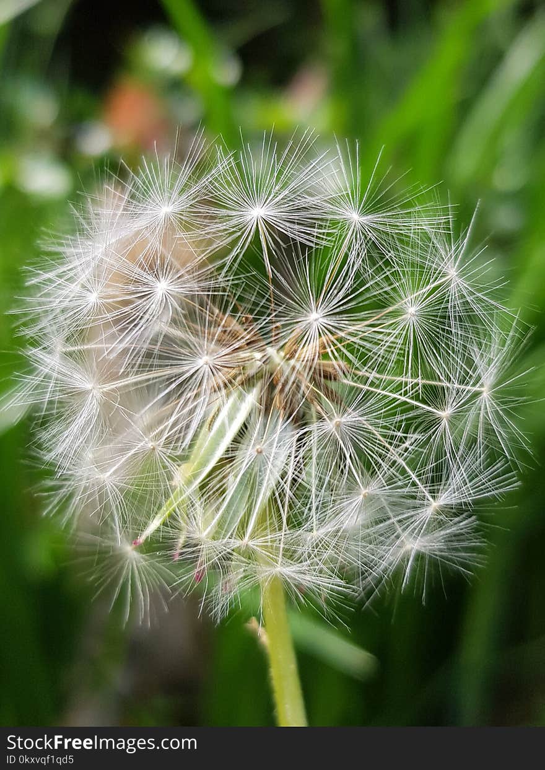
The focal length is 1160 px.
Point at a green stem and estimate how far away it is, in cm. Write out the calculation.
Pixel: (282, 658)
Edge pixels: (270, 580), (293, 726)
Span in pixels = √((293 - 270)² + (726 - 580)²) = 148 px
Actual span ≈ 1.3 cm
Distance = focal length · actual span / span in pixels = 1160 · 1.3 / 148 = 10.2 cm
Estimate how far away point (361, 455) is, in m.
0.105
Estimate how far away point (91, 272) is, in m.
0.111
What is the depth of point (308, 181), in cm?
11.0
